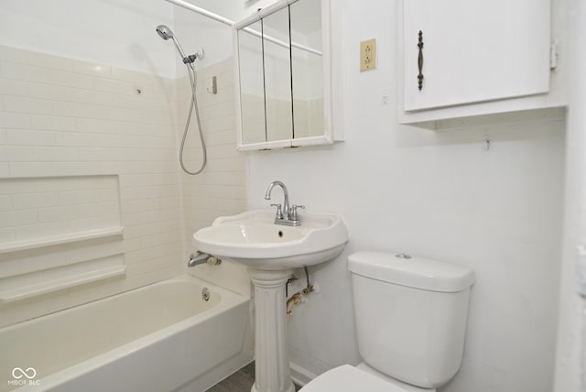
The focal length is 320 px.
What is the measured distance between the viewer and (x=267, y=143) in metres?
1.59

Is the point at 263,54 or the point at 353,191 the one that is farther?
the point at 263,54

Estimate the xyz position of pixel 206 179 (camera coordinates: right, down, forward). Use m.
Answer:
(-0.58, -0.11, 2.11)

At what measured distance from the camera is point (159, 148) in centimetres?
220

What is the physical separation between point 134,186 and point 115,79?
67cm

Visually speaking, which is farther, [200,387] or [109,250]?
[109,250]

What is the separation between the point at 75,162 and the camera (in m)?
1.82

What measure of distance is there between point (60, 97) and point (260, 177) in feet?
3.92

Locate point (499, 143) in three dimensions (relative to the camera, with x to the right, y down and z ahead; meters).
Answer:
(0.66, -0.17, 1.01)

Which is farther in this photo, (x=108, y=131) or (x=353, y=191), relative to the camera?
(x=108, y=131)

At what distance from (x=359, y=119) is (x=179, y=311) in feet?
5.62

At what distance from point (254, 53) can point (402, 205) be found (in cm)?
110

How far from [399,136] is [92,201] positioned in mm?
1782

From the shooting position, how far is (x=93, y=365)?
1249 millimetres

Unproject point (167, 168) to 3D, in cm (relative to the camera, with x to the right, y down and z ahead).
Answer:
(-89, -20, 224)

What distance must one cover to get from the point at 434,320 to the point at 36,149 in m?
2.05

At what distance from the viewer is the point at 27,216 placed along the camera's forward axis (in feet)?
5.53

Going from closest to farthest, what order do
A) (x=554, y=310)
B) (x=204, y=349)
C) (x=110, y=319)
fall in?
(x=554, y=310) < (x=204, y=349) < (x=110, y=319)

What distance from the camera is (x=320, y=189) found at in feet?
4.91

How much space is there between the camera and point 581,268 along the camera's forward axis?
0.54m

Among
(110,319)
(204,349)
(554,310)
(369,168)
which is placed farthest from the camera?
(110,319)

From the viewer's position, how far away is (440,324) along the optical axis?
986mm

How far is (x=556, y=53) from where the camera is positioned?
739mm
